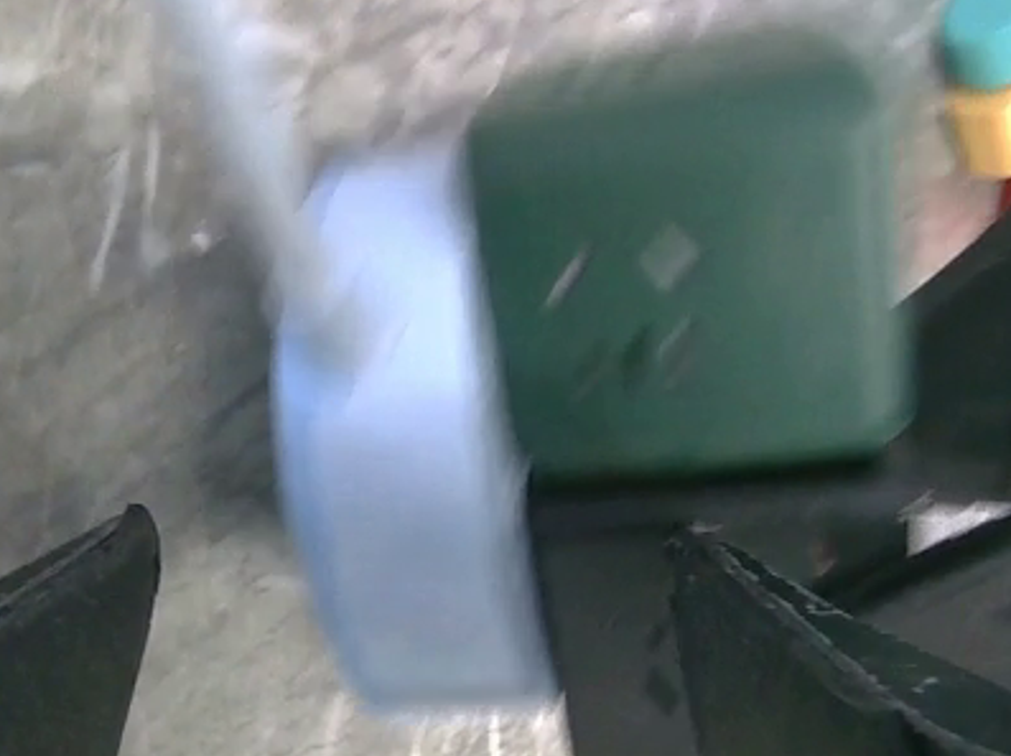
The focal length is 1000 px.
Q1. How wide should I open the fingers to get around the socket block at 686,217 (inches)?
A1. 2.1

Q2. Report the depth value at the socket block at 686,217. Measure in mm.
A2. 130

